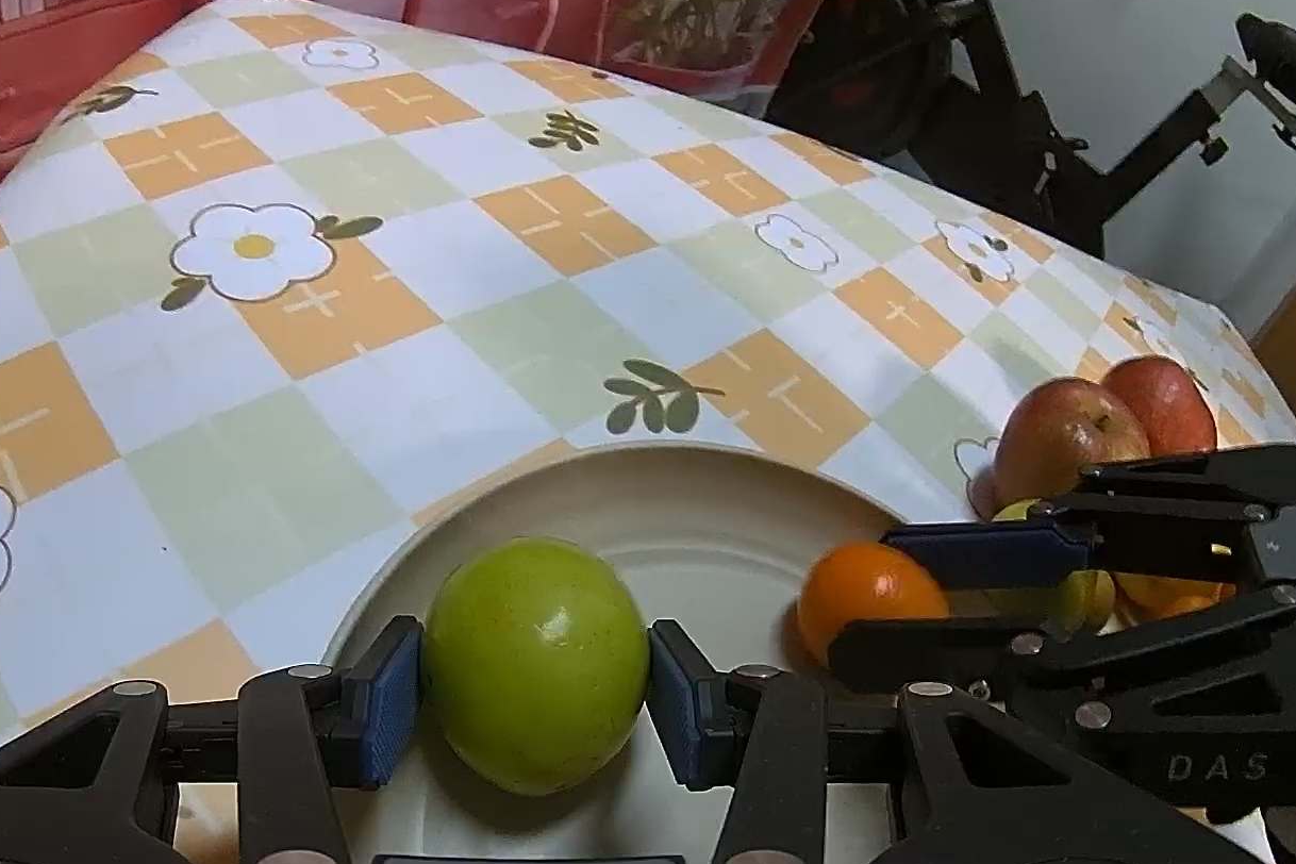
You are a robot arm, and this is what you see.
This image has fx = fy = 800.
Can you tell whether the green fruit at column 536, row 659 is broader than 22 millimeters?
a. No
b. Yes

b.

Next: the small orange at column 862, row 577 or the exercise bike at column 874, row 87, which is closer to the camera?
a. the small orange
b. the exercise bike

a.

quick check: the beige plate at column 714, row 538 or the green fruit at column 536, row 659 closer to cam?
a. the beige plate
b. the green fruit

b.

